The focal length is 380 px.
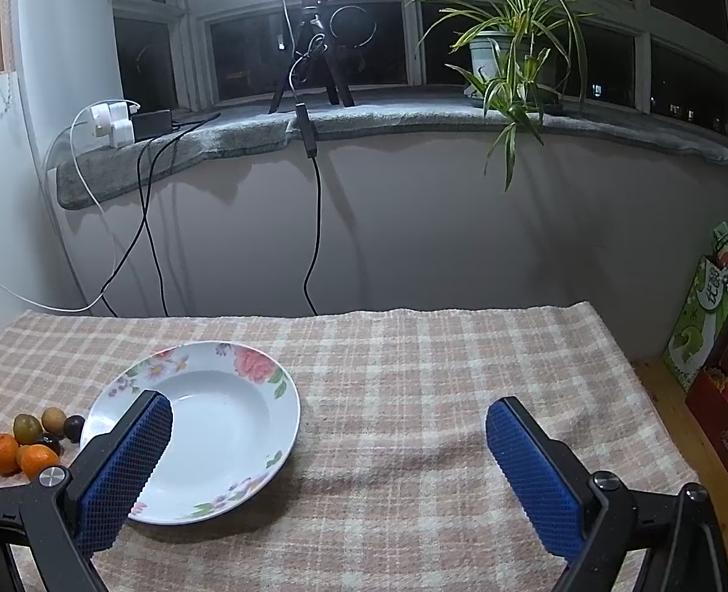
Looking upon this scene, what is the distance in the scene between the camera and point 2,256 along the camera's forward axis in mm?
388

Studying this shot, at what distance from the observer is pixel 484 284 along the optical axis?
0.560 meters

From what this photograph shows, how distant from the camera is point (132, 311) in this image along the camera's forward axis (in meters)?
0.607

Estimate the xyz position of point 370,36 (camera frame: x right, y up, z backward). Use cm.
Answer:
(3.9, 81.8, -100.5)

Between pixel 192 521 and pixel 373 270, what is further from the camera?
pixel 373 270

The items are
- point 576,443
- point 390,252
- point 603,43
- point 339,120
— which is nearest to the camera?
point 576,443

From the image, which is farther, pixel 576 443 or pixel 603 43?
pixel 603 43

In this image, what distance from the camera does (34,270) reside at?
466mm

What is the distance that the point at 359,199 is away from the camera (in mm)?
495

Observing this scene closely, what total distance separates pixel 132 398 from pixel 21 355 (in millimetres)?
255

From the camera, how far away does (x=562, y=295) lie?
1.857 feet

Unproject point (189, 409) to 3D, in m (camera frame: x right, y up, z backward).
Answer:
(-0.145, -0.097, -0.288)

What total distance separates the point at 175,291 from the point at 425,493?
0.520 m

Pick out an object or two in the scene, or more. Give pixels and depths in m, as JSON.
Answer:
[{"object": "checked cloth", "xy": [386, 517], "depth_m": 0.215}]

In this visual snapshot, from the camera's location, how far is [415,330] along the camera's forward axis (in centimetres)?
37.9

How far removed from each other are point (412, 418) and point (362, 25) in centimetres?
117.4

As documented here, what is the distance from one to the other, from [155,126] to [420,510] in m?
0.587

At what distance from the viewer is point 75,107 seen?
509mm
